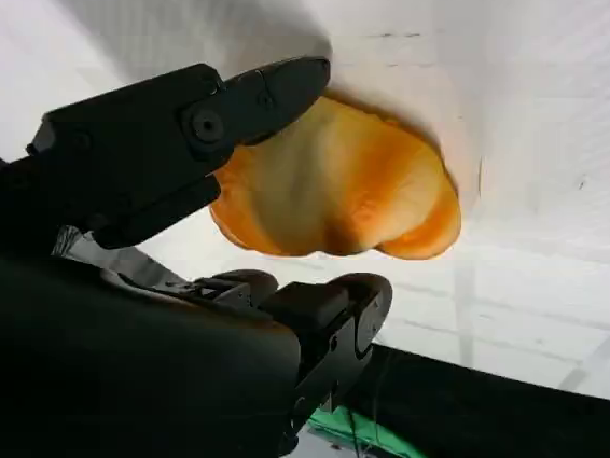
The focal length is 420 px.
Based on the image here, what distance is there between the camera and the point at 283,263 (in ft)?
1.00

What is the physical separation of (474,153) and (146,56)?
0.12 m

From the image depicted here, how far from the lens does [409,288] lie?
0.27m

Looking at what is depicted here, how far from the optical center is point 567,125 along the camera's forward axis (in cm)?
11.8

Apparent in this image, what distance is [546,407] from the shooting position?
59.9 cm

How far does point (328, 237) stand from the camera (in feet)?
0.46

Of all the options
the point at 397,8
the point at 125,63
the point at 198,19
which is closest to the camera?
the point at 397,8

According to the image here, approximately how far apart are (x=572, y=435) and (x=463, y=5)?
0.69 metres

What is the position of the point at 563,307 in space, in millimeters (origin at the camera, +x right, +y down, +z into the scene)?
(137, 42, 221)

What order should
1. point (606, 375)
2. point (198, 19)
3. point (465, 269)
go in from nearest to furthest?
point (198, 19) → point (465, 269) → point (606, 375)

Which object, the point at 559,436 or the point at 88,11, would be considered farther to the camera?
the point at 559,436

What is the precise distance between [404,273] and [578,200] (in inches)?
4.69

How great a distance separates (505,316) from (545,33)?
0.20 meters

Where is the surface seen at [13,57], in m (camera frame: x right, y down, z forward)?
(-0.135, -0.080, 0.195)

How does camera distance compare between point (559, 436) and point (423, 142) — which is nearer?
point (423, 142)

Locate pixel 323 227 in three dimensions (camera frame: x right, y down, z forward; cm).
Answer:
(0.6, 0.0, 13.8)

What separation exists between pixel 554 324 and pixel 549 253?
91 mm

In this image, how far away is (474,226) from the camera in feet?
0.59

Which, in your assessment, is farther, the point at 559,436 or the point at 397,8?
the point at 559,436

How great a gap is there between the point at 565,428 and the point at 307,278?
529 mm

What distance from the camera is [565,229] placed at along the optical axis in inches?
6.31

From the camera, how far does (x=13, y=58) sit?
19.5 centimetres

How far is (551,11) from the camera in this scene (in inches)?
3.68
